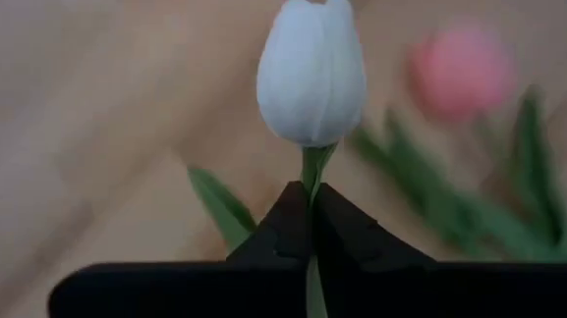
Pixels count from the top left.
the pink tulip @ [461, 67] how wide 2 inches
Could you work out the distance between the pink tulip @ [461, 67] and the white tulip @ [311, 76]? 5 inches
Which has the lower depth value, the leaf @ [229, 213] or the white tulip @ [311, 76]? The white tulip
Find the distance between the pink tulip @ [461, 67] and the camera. 7 inches
